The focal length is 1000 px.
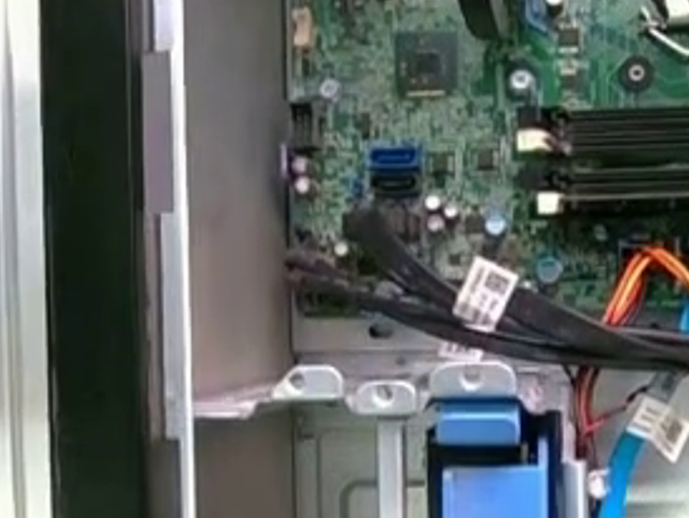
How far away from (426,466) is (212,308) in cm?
9.8

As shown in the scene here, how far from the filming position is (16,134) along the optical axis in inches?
15.75

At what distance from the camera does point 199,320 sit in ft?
0.901

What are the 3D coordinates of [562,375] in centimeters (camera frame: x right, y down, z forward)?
(6.4, 3.4, 28.6)

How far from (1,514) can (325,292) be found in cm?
17.9

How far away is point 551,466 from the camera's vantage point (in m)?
0.205

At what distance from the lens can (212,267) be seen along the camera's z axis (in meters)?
0.286

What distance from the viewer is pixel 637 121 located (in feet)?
1.061

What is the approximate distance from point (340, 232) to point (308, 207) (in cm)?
1.4

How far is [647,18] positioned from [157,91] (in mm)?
191

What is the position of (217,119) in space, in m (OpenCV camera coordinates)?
(-0.036, -0.040, 0.298)

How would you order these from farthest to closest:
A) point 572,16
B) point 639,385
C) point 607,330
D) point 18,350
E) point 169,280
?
point 18,350
point 572,16
point 639,385
point 607,330
point 169,280

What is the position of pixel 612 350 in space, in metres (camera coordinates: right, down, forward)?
(0.073, 0.025, 0.267)

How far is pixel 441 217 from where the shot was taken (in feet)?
1.098

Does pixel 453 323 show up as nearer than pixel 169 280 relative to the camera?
No

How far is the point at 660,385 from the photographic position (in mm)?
287

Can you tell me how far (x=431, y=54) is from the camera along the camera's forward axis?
347 millimetres

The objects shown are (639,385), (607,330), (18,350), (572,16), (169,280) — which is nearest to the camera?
(169,280)

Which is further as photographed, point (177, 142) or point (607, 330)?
point (607, 330)

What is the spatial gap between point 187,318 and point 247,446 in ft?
0.396

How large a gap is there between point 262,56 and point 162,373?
165mm

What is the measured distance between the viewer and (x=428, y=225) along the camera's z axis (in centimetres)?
33.4

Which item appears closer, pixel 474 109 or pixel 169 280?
pixel 169 280
